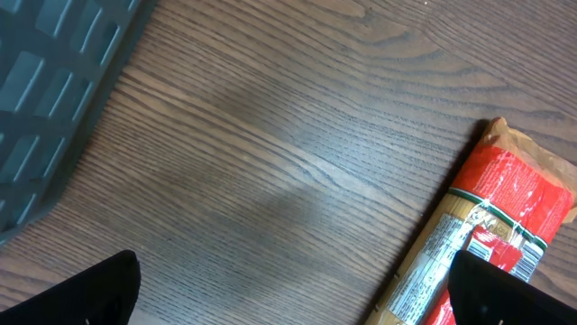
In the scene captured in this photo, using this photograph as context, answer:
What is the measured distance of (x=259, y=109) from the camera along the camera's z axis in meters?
0.222

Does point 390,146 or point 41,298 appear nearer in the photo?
point 41,298

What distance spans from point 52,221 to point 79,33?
147 millimetres

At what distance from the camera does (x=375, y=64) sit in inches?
9.00

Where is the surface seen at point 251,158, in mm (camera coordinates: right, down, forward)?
(-28, -4, 222)

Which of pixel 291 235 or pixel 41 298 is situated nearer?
pixel 41 298

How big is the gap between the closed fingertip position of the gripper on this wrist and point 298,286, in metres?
0.143

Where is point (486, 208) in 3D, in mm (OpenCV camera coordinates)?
(136, 31, 200)

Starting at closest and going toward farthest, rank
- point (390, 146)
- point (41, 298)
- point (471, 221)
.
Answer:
point (41, 298) < point (471, 221) < point (390, 146)

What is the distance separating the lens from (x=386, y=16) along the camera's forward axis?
0.752 feet

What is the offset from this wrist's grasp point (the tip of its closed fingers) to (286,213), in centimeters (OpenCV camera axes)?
(-0.2, 0.4, 12.8)

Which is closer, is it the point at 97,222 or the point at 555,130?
the point at 97,222

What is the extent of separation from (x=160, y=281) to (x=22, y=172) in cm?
11.4

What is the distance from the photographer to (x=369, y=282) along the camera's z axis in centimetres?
22.8

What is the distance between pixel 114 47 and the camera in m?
0.171

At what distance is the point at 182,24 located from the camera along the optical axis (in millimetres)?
218

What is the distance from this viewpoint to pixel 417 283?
20.3cm

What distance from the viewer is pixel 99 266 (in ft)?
0.261

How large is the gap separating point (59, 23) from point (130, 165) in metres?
0.112

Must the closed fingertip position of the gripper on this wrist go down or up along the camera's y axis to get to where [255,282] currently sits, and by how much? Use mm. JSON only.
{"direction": "down", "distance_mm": 56}

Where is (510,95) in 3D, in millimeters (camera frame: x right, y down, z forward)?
(181, -55, 237)

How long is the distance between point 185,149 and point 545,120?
291 millimetres

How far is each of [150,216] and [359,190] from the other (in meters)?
0.159

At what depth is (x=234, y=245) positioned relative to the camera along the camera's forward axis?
0.221 m

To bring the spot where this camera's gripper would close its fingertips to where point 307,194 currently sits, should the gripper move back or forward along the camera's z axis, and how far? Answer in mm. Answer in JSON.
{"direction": "forward", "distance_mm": 129}

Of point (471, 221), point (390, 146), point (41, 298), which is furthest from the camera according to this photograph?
point (390, 146)

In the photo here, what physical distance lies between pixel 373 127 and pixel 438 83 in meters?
0.064
